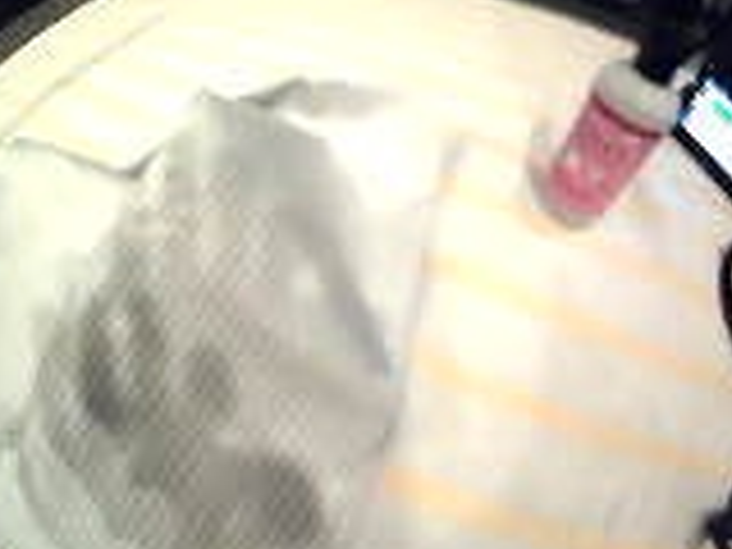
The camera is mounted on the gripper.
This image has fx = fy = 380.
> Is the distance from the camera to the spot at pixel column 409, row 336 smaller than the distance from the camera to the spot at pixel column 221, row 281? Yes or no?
No
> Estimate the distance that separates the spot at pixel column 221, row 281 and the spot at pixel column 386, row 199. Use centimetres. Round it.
Approximately 13 cm.
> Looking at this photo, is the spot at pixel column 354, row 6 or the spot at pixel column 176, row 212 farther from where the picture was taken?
The spot at pixel column 354, row 6 is the more distant one.
